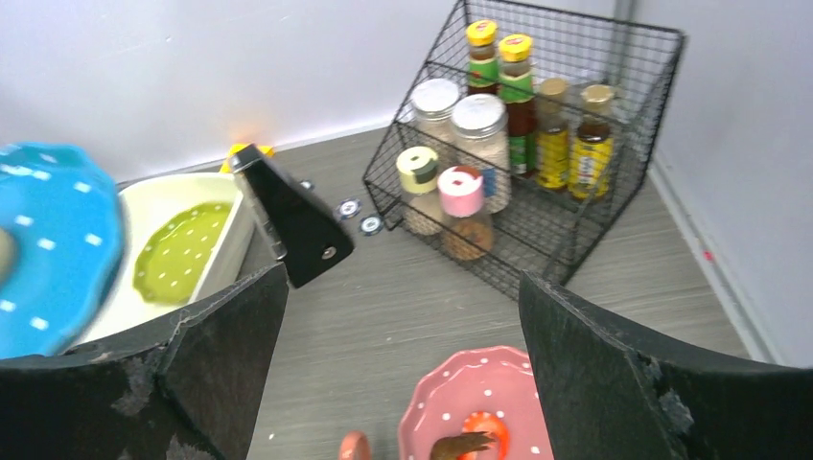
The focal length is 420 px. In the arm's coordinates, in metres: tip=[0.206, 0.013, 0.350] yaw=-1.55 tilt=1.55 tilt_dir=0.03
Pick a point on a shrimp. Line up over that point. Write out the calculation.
Shrimp: at (481, 422)
Where the gripper would land: (493, 455)
Offset right in the picture ~ -0.005 m
Offset up in the picture ~ 0.026 m
Picture right, in the arm's axes = (cos(yaw), sin(yaw)) = (cos(-1.55), sin(-1.55)) = (0.021, -1.000)
Picture up, in the arm's axes = (-sin(yaw), cos(yaw)) = (1.000, 0.021)
Move = offset right * picture right + offset up * picture up = -0.005 * (0.021, -1.000) + 0.026 * (1.000, 0.021) = (0.026, 0.006) m
Target = tip + move = (0.206, 0.013) + (0.026, 0.006) = (0.232, 0.019) m
Distance to move = sqrt(0.026**2 + 0.006**2) = 0.027 m
Lined up before the move (within 0.02 m)? 0.027 >= 0.02, so no
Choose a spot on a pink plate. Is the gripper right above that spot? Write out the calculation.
Pink plate: at (481, 380)
Where the gripper would land: (493, 455)
Offset right in the picture ~ -0.003 m
Offset up in the picture ~ 0.071 m
Picture right, in the arm's axes = (cos(yaw), sin(yaw)) = (cos(-1.55), sin(-1.55)) = (0.021, -1.000)
Picture up, in the arm's axes = (-sin(yaw), cos(yaw)) = (1.000, 0.021)
Move = offset right * picture right + offset up * picture up = -0.003 * (0.021, -1.000) + 0.071 * (1.000, 0.021) = (0.071, 0.004) m
Target = tip + move = (0.206, 0.013) + (0.071, 0.004) = (0.277, 0.017) m
Distance to move = sqrt(0.071**2 + 0.004**2) = 0.071 m
Lined up (within 0.02 m)? 0.071 >= 0.02, so no
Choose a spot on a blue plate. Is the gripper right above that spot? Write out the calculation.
Blue plate: at (60, 211)
Where the gripper would land: (493, 455)
Offset right in the picture ~ -0.277 m
Offset up in the picture ~ 0.121 m
Picture right, in the arm's axes = (cos(yaw), sin(yaw)) = (cos(-1.55), sin(-1.55)) = (0.021, -1.000)
Picture up, in the arm's axes = (-sin(yaw), cos(yaw)) = (1.000, 0.021)
Move = offset right * picture right + offset up * picture up = -0.277 * (0.021, -1.000) + 0.121 * (1.000, 0.021) = (0.115, 0.280) m
Target = tip + move = (0.206, 0.013) + (0.115, 0.280) = (0.321, 0.293) m
Distance to move = sqrt(0.115**2 + 0.280**2) = 0.303 m
Lined up (within 0.02 m)? 0.303 >= 0.02, so no
